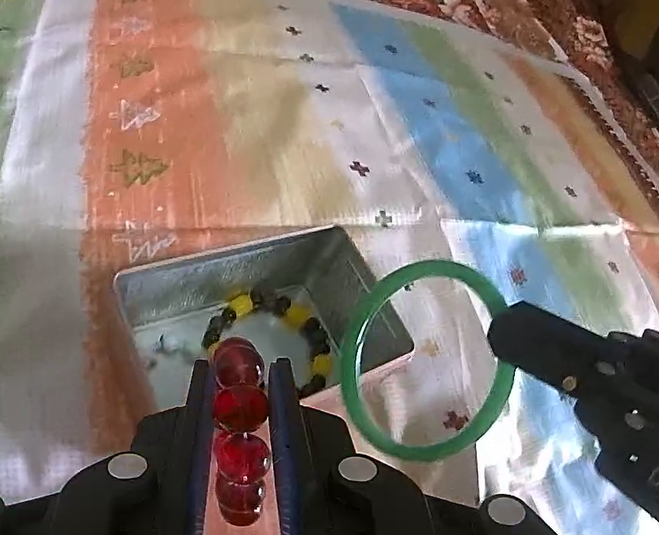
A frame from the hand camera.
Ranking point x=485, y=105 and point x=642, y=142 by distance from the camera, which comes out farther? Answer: point x=642, y=142
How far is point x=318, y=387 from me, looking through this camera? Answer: about 0.297 m
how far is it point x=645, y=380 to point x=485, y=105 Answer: about 0.546 m
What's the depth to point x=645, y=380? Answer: about 0.150 m
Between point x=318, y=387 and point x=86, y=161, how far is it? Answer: about 0.236 m
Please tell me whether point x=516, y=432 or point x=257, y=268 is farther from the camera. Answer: point x=516, y=432
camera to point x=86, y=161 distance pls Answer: about 0.327 m
